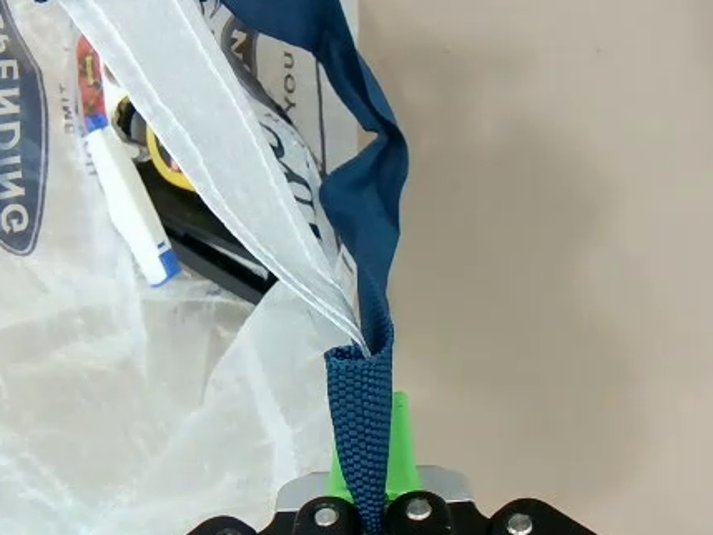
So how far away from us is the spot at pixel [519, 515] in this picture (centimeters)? 9.5 cm
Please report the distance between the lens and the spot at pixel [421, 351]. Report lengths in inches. 14.6 in
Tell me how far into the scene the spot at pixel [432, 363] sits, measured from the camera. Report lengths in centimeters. 37.2 cm
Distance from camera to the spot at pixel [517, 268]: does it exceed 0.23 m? yes
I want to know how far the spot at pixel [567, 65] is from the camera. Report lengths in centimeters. 32.7 cm
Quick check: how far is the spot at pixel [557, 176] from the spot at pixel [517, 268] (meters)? 0.061 m
